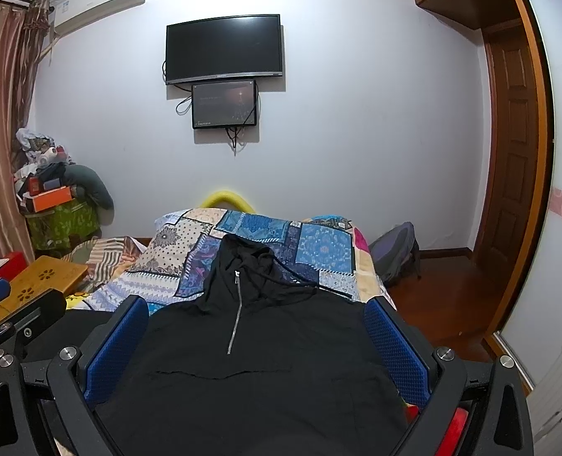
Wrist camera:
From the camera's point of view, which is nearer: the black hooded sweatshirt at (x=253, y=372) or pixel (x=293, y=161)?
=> The black hooded sweatshirt at (x=253, y=372) is in front.
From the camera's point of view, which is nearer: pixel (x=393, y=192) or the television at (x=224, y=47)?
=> The television at (x=224, y=47) is in front.
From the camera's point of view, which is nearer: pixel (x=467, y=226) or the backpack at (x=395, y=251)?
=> The backpack at (x=395, y=251) is in front.
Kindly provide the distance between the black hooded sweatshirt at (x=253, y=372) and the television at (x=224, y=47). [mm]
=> It comes to 1585 mm.
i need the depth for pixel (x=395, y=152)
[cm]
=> Somewhere near 156.4 cm.
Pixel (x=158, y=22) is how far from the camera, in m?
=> Around 1.143 m.
